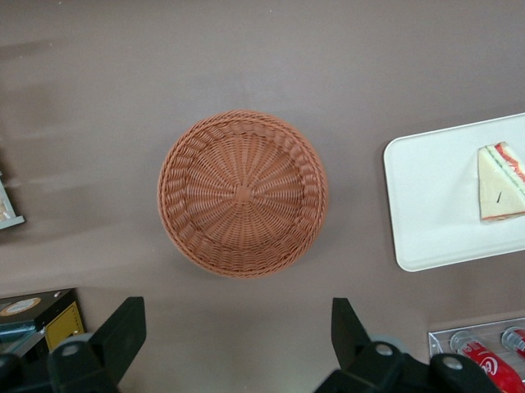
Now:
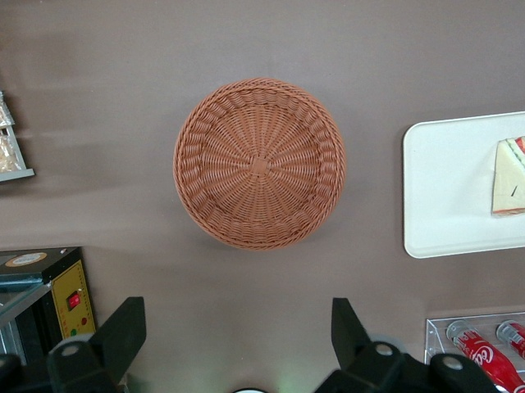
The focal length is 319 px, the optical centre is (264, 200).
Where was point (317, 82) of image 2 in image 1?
[293, 107]
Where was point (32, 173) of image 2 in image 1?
[22, 220]
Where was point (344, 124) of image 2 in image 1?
[323, 145]
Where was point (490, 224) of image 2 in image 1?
[481, 231]
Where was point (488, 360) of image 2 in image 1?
[493, 372]
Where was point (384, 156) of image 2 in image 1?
[366, 174]
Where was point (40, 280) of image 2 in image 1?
[33, 327]
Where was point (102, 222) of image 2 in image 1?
[94, 262]
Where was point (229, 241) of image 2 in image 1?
[219, 271]
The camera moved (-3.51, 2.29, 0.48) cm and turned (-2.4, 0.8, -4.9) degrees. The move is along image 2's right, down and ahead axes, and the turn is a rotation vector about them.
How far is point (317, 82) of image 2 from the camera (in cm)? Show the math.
Match in image 1: (293, 107)
Lens distortion: small
With the camera's turn undone = (293, 107) rotated by (2.4, -0.8, 4.9) degrees = (297, 95)
Shift in x = 297 - 317 = -20 px
Pixels from centre = 297 - 264 = 33 px
Depth = (focal length · move right - pixels from centre · move ahead) / shift = (319 · (-3.51) - 33 · 0.48) / (-20) = (-1119.69 - 15.84) / (-20) = -1135.53 / (-20) = 56.8 cm
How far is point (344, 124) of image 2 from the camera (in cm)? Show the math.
Match in image 1: (323, 145)
Lens distortion: small
With the camera's turn undone = (323, 145) rotated by (2.4, -0.8, 4.9) degrees = (324, 136)
Shift in x = 324 - 344 = -20 px
Pixels from centre = 324 - 264 = 60 px
Depth = (focal length · move right - pixels from centre · move ahead) / shift = (319 · (-3.51) - 60 · 0.48) / (-20) = (-1119.69 - 28.8) / (-20) = -1148.49 / (-20) = 57.4 cm
